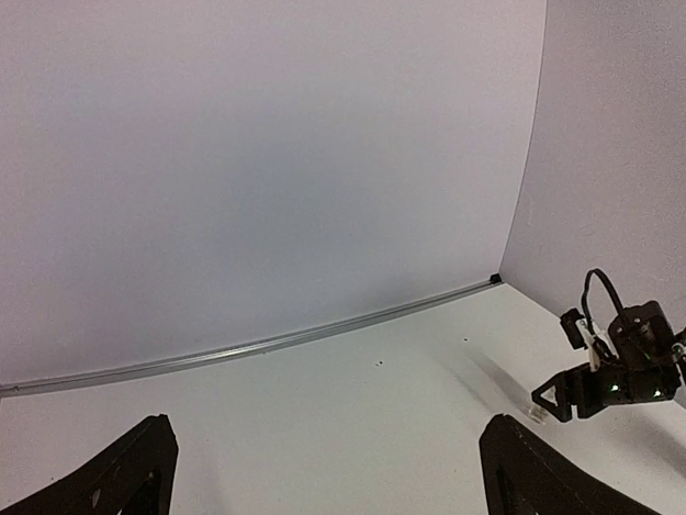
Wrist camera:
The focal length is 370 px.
Is the spot at pixel 381,313 nearer than 520 millimeters to the camera or not?
no
Camera distance of the spot at pixel 242,71? No need to be exact. Reply in plain English.
Roughly 445 millimeters.
Which of the spot at pixel 373,415 and the spot at pixel 54,111 is at the greater distance from the camera? Reply in plain English.
Looks like the spot at pixel 373,415.
As seen in the photo, which lies farther from the camera: the spot at pixel 250,416 or the spot at pixel 250,373? Reply in plain English.
The spot at pixel 250,373, it's more distant.
Tell me how far into the scene the spot at pixel 146,336 sits, measured from the camera. No need to be exact. Reply in plain English.
544 millimeters, roughly.
